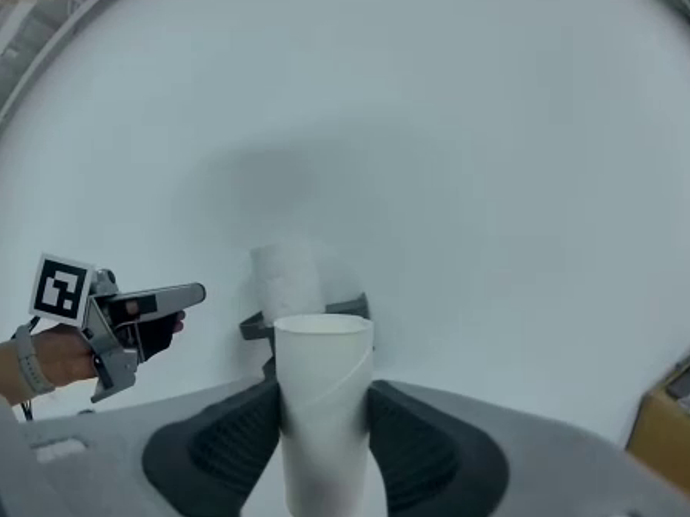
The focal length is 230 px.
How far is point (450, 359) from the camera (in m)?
0.32
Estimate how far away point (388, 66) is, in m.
0.31
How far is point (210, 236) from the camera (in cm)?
38.5
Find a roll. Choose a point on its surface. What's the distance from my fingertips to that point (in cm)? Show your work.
Where the fingertips would meet: at (302, 376), depth ≈ 10.7 cm
Roll: at (284, 276), depth ≈ 28.9 cm
Forward = object depth − fingertip depth = 28.9 − 10.7 = 18.2 cm
Right of the fingertips ≈ -3.4 cm
Down from the fingertips ≈ -4.1 cm
Total distance = √(forward² + right² + down²) = √(18.2² + (-3.4)² + (-4.1)²) = 19.0 cm
